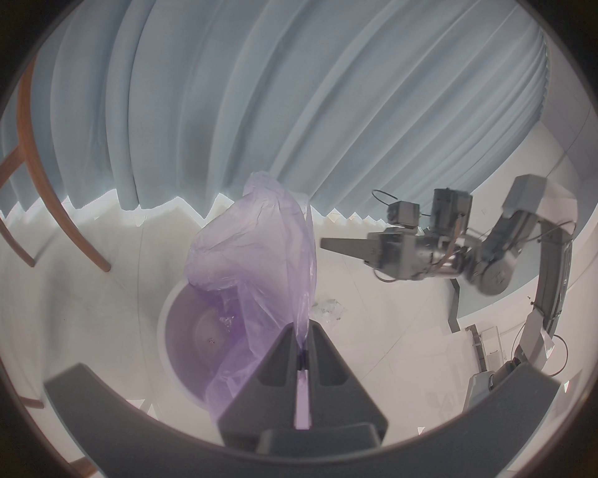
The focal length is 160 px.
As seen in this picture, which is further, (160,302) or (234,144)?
(234,144)

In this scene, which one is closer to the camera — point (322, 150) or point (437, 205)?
point (437, 205)

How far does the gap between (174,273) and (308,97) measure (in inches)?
22.22

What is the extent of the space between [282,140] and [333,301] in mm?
504

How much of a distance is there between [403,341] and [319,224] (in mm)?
761

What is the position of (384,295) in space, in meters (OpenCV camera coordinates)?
(0.455, 0.299, 0.774)

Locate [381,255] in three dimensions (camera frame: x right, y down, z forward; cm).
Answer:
(10.0, 2.0, 18.4)

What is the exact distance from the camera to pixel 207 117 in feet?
0.867

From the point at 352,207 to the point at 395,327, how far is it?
68.3 centimetres

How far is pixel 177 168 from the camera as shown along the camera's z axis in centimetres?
37.7

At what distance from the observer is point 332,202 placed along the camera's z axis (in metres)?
0.732

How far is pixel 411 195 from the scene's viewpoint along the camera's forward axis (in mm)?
987

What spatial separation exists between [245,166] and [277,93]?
0.231 meters

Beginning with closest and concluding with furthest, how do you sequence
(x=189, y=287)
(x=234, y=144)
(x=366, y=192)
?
1. (x=189, y=287)
2. (x=234, y=144)
3. (x=366, y=192)

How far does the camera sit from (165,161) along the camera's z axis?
1.064 feet

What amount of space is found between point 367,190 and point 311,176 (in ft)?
1.183

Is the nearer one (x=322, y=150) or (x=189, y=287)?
(x=189, y=287)

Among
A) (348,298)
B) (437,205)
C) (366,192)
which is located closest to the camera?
(437,205)

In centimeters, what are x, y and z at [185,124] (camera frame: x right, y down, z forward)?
(-27.5, -27.9, 28.5)

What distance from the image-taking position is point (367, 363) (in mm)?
498

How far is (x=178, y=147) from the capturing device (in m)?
0.329

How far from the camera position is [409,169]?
722mm

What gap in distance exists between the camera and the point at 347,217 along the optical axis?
904mm
